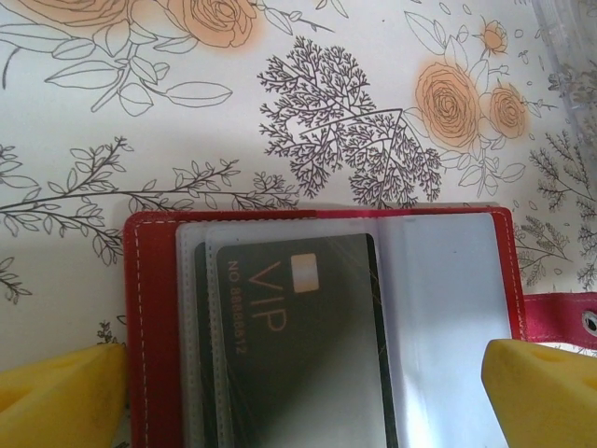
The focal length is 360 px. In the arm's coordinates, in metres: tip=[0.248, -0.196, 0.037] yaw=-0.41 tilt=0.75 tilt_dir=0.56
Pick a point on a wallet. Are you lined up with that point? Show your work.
Wallet: pixel (293, 329)
Going straight down, the gripper lands at: (290, 350)
Offset right in the picture ~ 0.002 m
Offset up in the picture ~ 0.006 m
Picture right, in the arm's axes = (cos(yaw), sin(yaw)) = (cos(-0.41), sin(-0.41)) = (0.917, -0.399)
Picture up, in the arm's axes = (-sin(yaw), cos(yaw)) = (0.399, 0.917)
Move = offset right * picture right + offset up * picture up = 0.002 * (0.917, -0.399) + 0.006 * (0.399, 0.917) = (0.004, 0.005) m
New position = tip + move = (0.248, -0.196) + (0.004, 0.005) = (0.252, -0.191) m
Distance to move = sqrt(0.004**2 + 0.005**2) = 0.006 m
Lined up (within 0.02 m)? 0.006 < 0.02, so yes
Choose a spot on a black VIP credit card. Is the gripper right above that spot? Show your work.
Black VIP credit card: pixel (293, 296)
Going straight down, the gripper lands at: (290, 350)
Offset right in the picture ~ 0.002 m
Offset up in the picture ~ 0.015 m
Picture right, in the arm's axes = (cos(yaw), sin(yaw)) = (cos(-0.41), sin(-0.41)) = (0.917, -0.399)
Picture up, in the arm's axes = (-sin(yaw), cos(yaw)) = (0.399, 0.917)
Move = offset right * picture right + offset up * picture up = 0.002 * (0.917, -0.399) + 0.015 * (0.399, 0.917) = (0.008, 0.013) m
New position = tip + move = (0.248, -0.196) + (0.008, 0.013) = (0.256, -0.183) m
Distance to move = sqrt(0.008**2 + 0.013**2) = 0.015 m
Lined up (within 0.02 m)? 0.015 < 0.02, so yes
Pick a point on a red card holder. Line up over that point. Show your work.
Red card holder: pixel (544, 317)
Going straight down, the gripper lands at: (290, 350)
Offset right in the picture ~ 0.127 m
Offset up in the picture ~ 0.001 m
Picture right, in the arm's axes = (cos(yaw), sin(yaw)) = (cos(-0.41), sin(-0.41)) = (0.917, -0.399)
Picture up, in the arm's axes = (-sin(yaw), cos(yaw)) = (0.399, 0.917)
Move = offset right * picture right + offset up * picture up = 0.127 * (0.917, -0.399) + 0.001 * (0.399, 0.917) = (0.117, -0.050) m
New position = tip + move = (0.248, -0.196) + (0.117, -0.050) = (0.365, -0.246) m
Distance to move = sqrt(0.117**2 + (-0.050)**2) = 0.127 m
Already lined up (within 0.02 m)? 0.127 >= 0.02, so no
